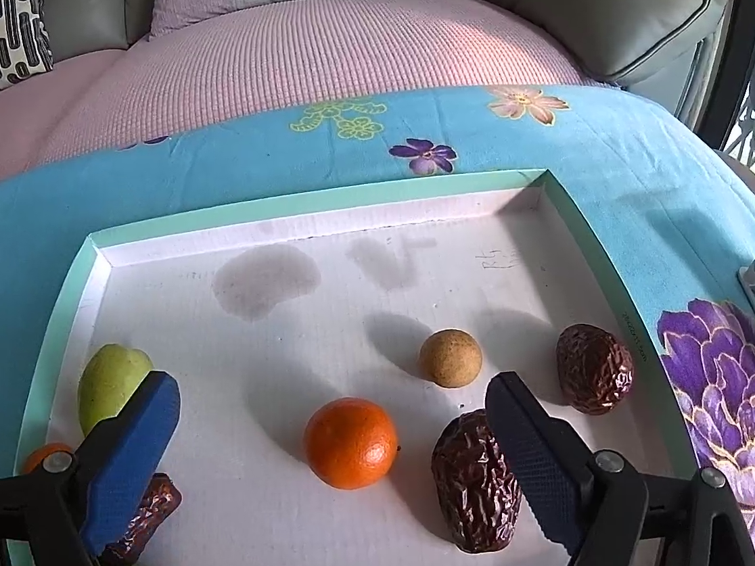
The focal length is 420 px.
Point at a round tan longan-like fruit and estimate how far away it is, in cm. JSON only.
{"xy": [452, 358], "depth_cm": 16.4}
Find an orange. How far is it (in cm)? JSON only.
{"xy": [350, 442], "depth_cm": 13.7}
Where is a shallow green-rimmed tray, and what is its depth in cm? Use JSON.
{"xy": [569, 204], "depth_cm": 20.7}
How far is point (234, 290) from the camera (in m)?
0.228
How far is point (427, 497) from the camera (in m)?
0.146
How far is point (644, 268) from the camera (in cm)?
19.9
